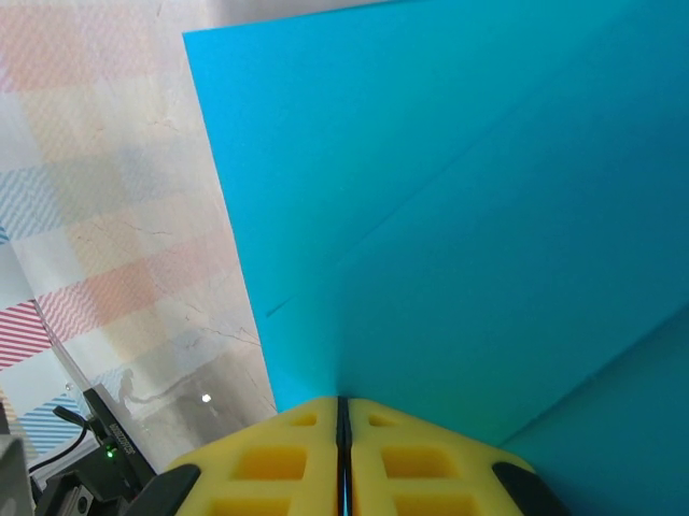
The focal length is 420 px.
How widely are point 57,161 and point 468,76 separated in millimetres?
208

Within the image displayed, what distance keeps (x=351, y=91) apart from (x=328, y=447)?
5.5 centimetres

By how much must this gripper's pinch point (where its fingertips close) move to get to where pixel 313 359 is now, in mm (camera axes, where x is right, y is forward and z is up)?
(-7, 3, 12)

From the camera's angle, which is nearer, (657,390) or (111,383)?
(657,390)

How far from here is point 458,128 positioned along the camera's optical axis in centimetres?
5.2

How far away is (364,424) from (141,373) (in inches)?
8.14

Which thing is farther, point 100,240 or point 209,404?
point 100,240

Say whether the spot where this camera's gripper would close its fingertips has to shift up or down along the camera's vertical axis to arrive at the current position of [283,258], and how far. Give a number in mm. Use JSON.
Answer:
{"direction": "up", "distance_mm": 35}

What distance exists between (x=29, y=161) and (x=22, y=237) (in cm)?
19.1

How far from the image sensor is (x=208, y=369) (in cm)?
15.4

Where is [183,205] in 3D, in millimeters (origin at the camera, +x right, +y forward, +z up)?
(-43, 116, 15)

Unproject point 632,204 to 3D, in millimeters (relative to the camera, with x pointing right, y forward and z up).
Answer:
(29, 42, 6)

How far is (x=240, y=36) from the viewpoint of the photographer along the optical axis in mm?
73

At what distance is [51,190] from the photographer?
22.8 centimetres

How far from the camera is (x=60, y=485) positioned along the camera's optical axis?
163 mm

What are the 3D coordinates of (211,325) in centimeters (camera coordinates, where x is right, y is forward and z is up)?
(-4.1, 13.5, -2.1)

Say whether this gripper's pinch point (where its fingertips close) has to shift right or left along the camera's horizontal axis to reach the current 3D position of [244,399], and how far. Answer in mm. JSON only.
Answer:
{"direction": "left", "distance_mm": 33}

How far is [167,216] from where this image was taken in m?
0.127

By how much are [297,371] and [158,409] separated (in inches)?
7.05

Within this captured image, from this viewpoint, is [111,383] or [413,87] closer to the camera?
[413,87]

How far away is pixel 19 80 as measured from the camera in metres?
0.187

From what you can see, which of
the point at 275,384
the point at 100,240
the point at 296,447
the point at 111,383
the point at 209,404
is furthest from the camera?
the point at 111,383

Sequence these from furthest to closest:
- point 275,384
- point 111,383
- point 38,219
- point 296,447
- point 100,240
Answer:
point 111,383 → point 38,219 → point 100,240 → point 275,384 → point 296,447

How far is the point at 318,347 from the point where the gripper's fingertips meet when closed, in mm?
17

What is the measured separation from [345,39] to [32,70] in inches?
6.70

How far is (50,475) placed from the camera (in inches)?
14.68

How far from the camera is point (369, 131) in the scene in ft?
0.202
